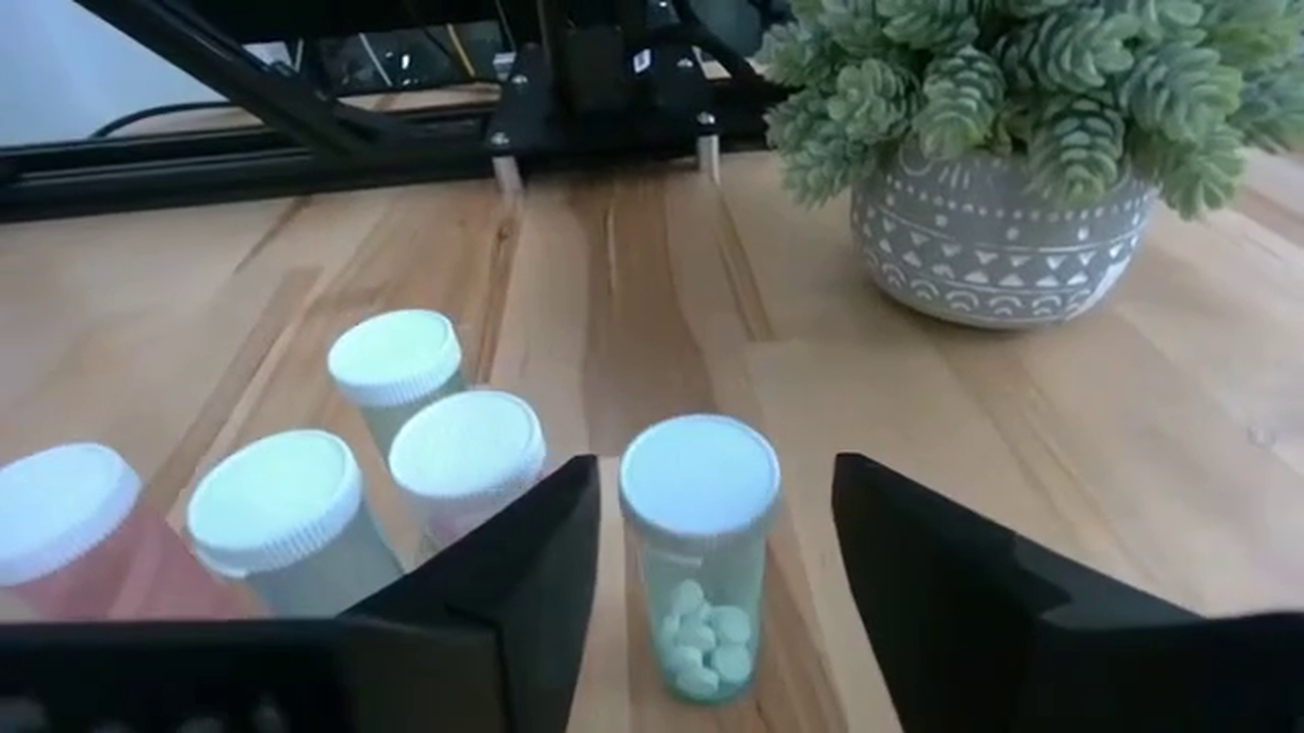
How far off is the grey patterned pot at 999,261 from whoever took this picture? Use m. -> I'd estimate 0.195 m.
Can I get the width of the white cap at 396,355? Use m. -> My estimate is 0.025 m.
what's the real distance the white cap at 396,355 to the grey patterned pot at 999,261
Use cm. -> They're about 16.8 cm apart.
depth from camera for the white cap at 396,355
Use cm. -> I'd estimate 13.9 cm.
